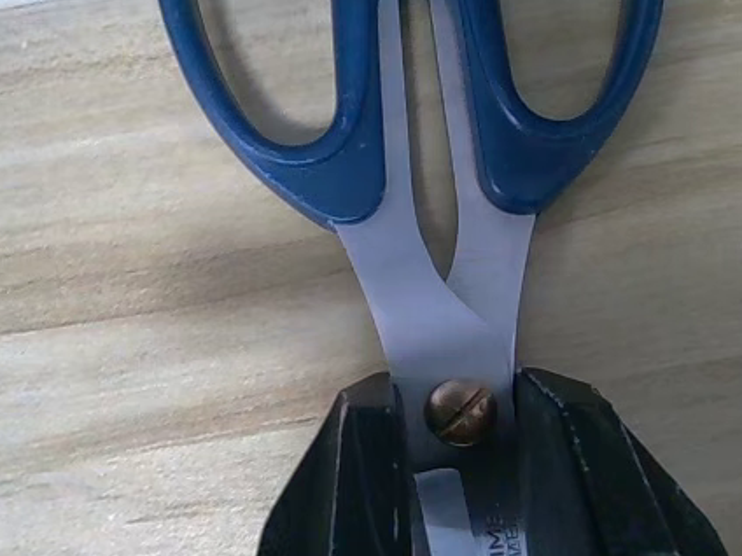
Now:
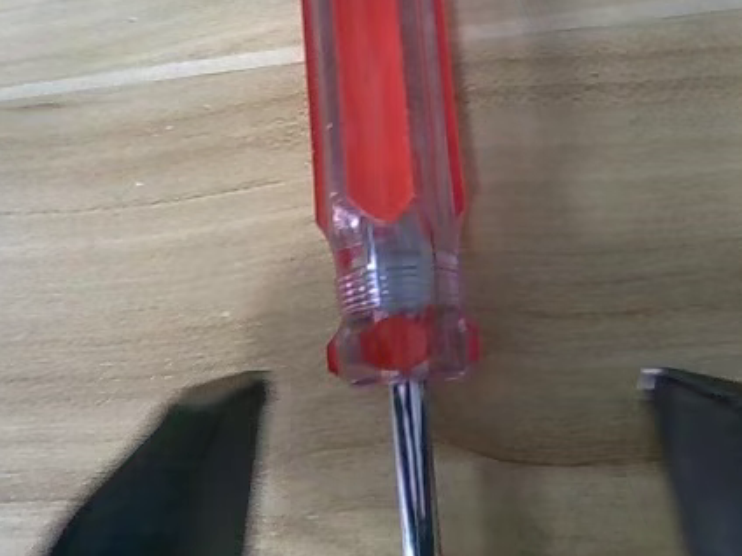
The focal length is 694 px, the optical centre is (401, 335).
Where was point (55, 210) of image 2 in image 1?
out of view
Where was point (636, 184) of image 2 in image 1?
out of view
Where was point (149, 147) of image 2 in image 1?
out of view
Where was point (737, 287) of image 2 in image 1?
out of view
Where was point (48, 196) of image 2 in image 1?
out of view
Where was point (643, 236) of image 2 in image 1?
out of view
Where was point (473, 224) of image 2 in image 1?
out of view
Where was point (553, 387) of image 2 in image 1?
out of view
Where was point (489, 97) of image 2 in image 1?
out of view
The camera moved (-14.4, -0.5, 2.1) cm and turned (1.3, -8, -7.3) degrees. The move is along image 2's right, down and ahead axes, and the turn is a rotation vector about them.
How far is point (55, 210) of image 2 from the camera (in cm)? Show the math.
Same point in image 1: out of view, so can't triangulate
Depth ~ 13.2 cm
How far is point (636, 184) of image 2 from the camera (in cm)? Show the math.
Same point in image 1: out of view, so can't triangulate
Depth ~ 11.2 cm
